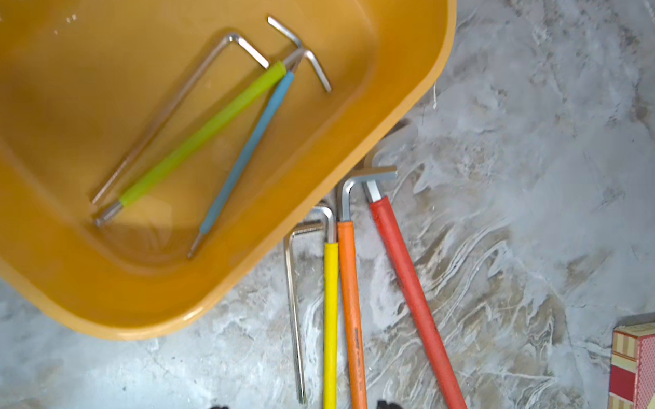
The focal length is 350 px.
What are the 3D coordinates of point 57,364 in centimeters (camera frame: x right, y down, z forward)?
(-15.9, 8.8, 19.1)

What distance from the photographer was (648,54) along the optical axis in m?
0.333

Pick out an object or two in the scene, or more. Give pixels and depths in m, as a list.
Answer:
- red key (417, 312): 0.256 m
- desktop (596, 117): 0.317 m
- storage box (147, 317): 0.152 m
- plain steel key (295, 317): 0.235 m
- yellow key (331, 343): 0.236 m
- bare silver key (165, 117): 0.203 m

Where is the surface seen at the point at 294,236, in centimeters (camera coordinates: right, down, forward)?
(-2.3, 2.1, 23.4)

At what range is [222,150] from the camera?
0.703 feet

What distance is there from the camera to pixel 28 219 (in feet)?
0.533

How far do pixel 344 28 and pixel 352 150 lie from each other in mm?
101

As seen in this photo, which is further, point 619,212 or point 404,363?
point 619,212

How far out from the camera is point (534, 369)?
308 mm

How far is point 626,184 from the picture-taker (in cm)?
33.2

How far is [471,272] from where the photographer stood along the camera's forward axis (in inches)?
11.11

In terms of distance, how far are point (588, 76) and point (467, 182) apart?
0.143 meters

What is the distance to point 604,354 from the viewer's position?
33.4cm

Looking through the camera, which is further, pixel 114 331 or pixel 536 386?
pixel 536 386

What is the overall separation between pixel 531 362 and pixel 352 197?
0.214m

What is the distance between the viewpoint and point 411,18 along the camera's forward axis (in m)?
0.209

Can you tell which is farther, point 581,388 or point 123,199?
point 581,388

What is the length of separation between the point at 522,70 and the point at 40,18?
0.321 meters
